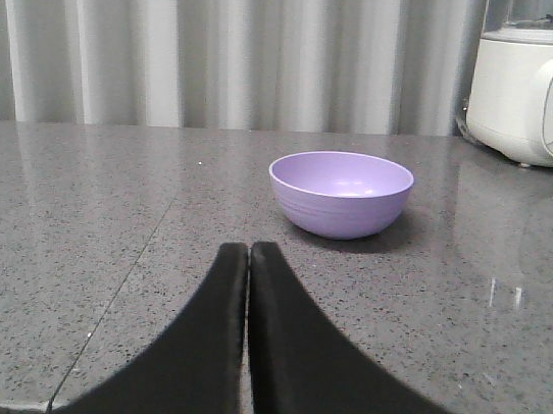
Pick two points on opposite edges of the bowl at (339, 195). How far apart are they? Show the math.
True span ≈ 11.5 cm
Opposite edges: (275, 195), (407, 195)
Apparent span = 407 − 275 = 132 px
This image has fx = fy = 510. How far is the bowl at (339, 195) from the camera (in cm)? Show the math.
Depth = focal length × true span ÷ apparent span = 510 × 11.5 ÷ 132 = 44.4 cm
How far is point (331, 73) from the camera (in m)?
0.872
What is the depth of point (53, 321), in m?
0.349
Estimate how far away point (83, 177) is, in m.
0.630
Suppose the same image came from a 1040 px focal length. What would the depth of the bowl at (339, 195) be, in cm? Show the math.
Depth = focal length × true span ÷ apparent span = 1040 × 11.5 ÷ 132 = 90.6 cm
